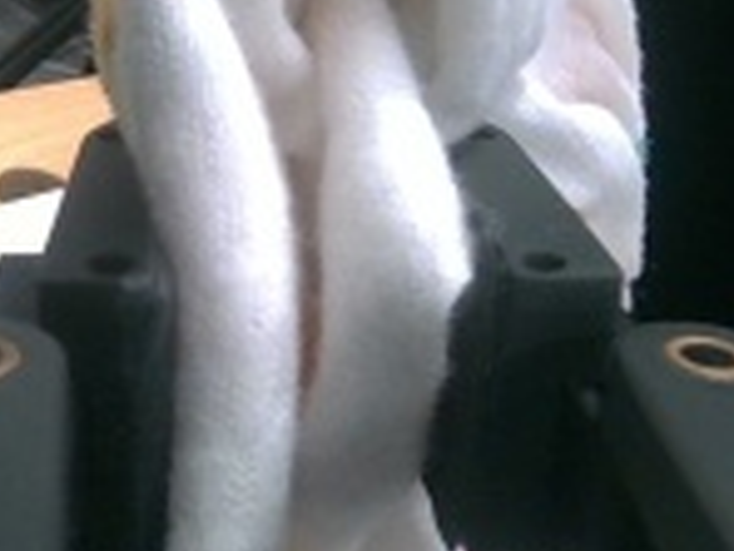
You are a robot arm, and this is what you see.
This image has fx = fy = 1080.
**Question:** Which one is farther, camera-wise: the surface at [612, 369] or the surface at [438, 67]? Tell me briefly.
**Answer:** Probably the surface at [438, 67].

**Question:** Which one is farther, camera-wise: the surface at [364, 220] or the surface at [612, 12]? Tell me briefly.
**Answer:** Probably the surface at [612, 12].

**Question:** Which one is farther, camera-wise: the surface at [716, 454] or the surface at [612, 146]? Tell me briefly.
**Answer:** Probably the surface at [612, 146].

